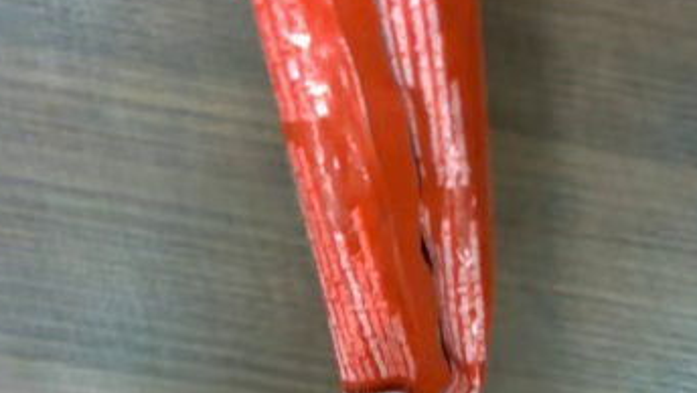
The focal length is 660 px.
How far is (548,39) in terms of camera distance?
0.080 metres

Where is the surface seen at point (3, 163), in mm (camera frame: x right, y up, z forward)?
(-47, 5, 94)

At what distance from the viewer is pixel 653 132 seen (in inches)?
3.23

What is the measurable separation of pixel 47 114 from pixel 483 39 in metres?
0.058

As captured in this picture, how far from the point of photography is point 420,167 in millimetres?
78

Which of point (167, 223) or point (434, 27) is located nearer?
point (434, 27)

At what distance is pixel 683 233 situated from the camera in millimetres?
85

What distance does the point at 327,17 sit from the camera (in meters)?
0.075

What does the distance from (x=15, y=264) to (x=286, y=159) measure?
4.3 cm

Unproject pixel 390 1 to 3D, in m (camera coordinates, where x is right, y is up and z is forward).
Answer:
(0.005, 0.022, 0.074)

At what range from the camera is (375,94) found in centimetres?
7.7

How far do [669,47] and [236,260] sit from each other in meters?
0.064

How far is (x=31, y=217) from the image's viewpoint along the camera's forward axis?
9.6 cm

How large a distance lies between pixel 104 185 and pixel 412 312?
1.80 inches

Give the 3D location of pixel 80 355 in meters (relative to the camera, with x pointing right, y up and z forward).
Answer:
(-0.040, -0.024, 0.102)

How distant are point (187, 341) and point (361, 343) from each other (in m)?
0.030

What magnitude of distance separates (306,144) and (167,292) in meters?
0.034

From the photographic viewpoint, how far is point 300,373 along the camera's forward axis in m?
0.099

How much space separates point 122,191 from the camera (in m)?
0.093

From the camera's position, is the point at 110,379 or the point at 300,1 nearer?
the point at 300,1
